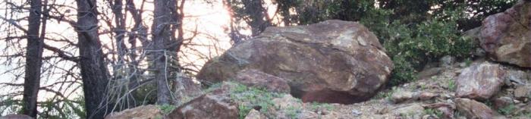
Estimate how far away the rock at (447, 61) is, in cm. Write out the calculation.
Opposite edges: (438, 60), (454, 60)
Real size: about 27.3 cm
Size in pixels = 454 - 438 = 16 px
Focal length: about 510 px
Distance from the camera = focal length * real size / size in pixels = 510 * 27.3 / 16 = 870.2 cm
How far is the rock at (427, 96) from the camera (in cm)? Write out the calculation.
Opposite edges: (418, 97), (438, 94)
Real size: about 26.9 cm
Size in pixels = sqrt((438 - 418)^2 + (97 - 94)^2) = 20 px
Distance from the camera = focal length * real size / size in pixels = 510 * 26.9 / 20 = 686.0 cm
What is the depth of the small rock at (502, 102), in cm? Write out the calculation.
Opposite edges: (492, 104), (513, 100)
Real size: about 28.1 cm
Size in pixels = sqrt((513 - 492)^2 + (104 - 100)^2) = 21 px
Distance from the camera = focal length * real size / size in pixels = 510 * 28.1 / 21 = 682.4 cm
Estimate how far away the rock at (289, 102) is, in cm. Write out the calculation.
Opposite edges: (273, 103), (301, 101)
Real size: about 36.7 cm
Size in pixels = sqrt((301 - 273)^2 + (103 - 101)^2) = 28 px
Distance from the camera = focal length * real size / size in pixels = 510 * 36.7 / 28 = 668.5 cm
